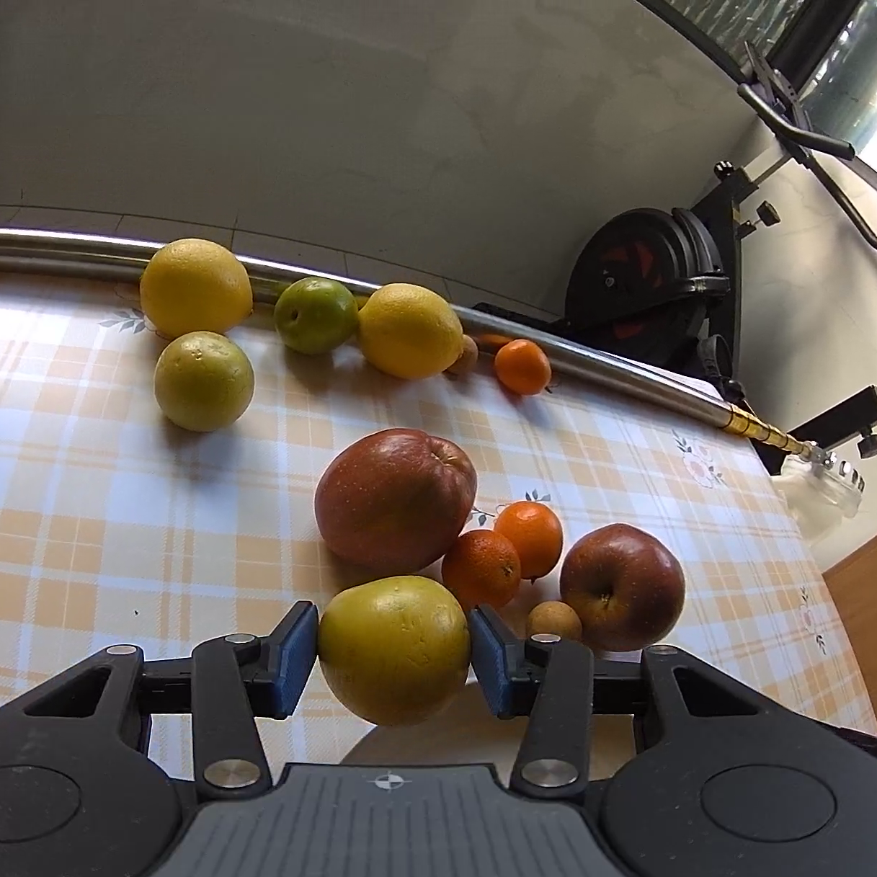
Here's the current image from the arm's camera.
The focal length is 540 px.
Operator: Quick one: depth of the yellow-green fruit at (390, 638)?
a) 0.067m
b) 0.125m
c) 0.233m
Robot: b) 0.125m
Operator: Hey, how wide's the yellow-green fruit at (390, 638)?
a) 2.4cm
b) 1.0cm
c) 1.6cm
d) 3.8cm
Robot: d) 3.8cm
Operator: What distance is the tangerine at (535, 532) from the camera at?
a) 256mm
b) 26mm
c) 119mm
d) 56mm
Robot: a) 256mm
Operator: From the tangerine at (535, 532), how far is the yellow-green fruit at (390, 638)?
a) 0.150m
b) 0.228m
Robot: a) 0.150m
